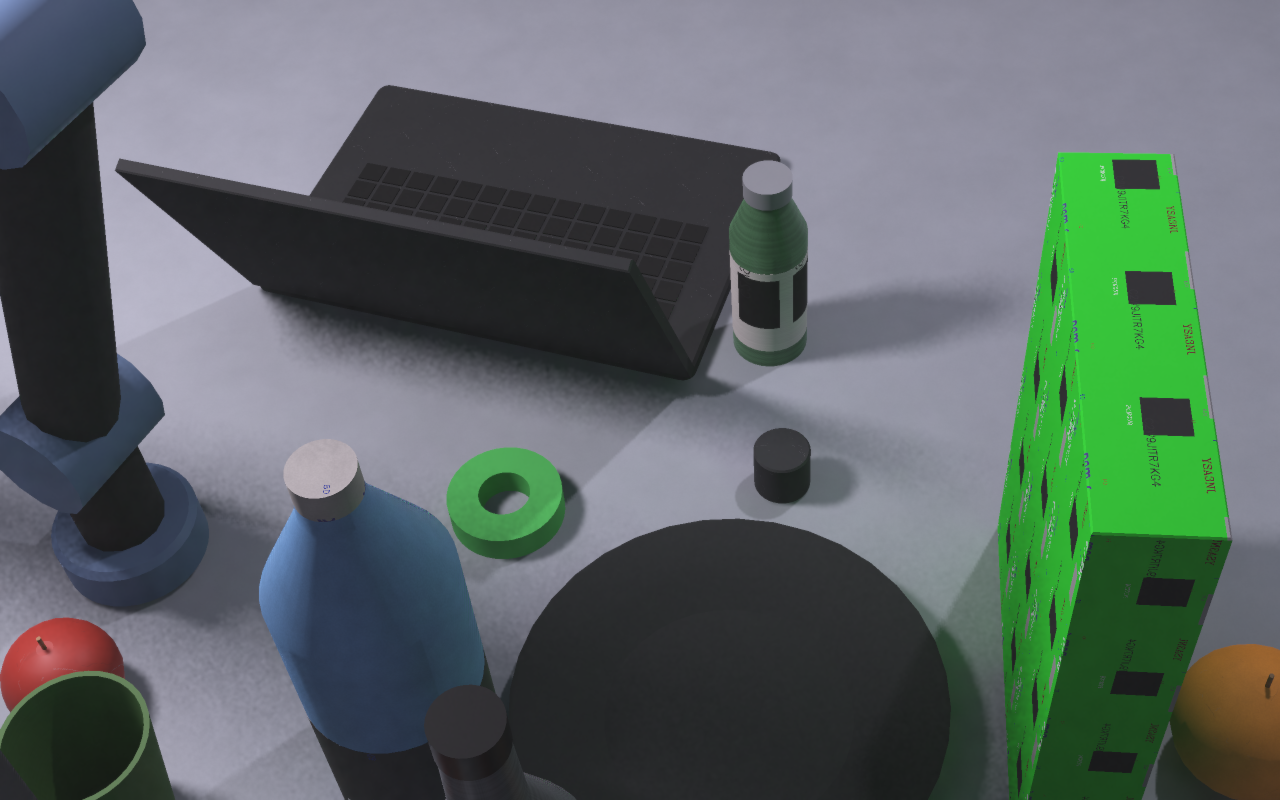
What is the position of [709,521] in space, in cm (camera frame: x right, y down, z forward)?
(4.1, 7.2, 99.4)

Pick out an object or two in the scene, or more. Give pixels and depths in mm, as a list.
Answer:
- cylinder [782, 465]: 1004 mm
- bottle [769, 268]: 1028 mm

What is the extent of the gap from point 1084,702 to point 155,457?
62.5cm

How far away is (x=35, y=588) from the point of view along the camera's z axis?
1025 millimetres

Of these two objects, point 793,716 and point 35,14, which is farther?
point 793,716

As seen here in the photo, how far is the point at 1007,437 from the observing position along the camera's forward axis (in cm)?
104.8

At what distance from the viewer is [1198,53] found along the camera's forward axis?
126.8 centimetres

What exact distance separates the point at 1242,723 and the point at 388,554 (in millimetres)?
440

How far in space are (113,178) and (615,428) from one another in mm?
464

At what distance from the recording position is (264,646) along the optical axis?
0.987 metres

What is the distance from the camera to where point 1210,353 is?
1080 millimetres

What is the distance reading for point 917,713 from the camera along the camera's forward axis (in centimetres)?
91.0

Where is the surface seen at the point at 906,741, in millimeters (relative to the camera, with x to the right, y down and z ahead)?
(143, 184, 902)

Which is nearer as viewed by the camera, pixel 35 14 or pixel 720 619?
pixel 35 14

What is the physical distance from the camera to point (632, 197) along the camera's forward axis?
1193 mm

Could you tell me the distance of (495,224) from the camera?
3.887 ft

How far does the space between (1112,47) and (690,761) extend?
67.9cm

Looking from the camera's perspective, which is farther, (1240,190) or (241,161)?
(241,161)
